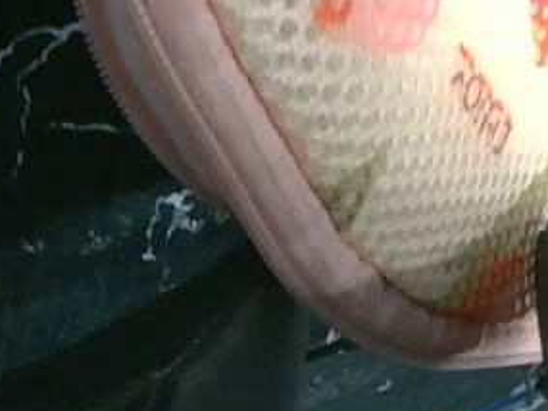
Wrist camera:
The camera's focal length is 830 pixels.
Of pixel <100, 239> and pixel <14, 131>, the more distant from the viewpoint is pixel <100, 239>.
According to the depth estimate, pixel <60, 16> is 127 mm from the camera.
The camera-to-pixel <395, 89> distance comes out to 105 mm.
